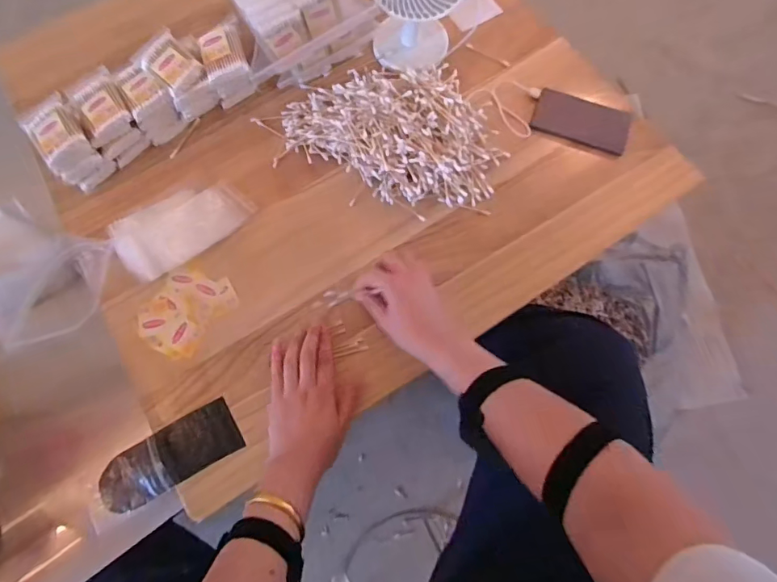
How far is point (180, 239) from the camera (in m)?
0.620
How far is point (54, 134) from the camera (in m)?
0.606
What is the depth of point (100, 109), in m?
0.620
